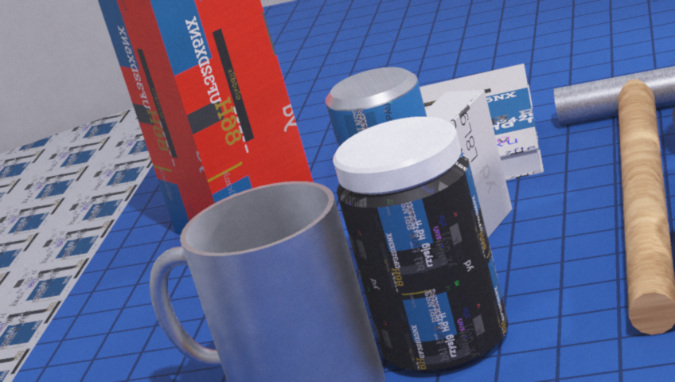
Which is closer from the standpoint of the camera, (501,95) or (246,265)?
(246,265)

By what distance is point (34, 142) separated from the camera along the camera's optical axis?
3921 millimetres

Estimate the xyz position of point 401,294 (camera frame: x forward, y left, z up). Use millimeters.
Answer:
(773, -33, -54)

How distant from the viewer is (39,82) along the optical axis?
3886 mm

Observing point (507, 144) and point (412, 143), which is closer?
point (412, 143)

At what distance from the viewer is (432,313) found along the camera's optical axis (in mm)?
774

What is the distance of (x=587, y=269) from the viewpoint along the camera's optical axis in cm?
85.8

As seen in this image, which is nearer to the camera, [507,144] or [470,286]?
[470,286]

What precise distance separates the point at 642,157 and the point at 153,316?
1.055 feet

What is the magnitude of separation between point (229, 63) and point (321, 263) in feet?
0.902

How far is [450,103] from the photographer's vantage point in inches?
36.15

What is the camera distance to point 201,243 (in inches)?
31.12

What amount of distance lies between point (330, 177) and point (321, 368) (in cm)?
34.1

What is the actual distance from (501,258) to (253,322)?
20.8 cm

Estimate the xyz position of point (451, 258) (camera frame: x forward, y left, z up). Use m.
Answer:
(0.766, -0.058, -0.034)

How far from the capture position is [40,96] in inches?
153.49

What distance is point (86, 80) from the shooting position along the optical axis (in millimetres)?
3921

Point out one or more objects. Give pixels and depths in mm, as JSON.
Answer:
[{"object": "mug", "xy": [272, 289], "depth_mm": 739}, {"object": "jar", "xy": [420, 244], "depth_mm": 759}]
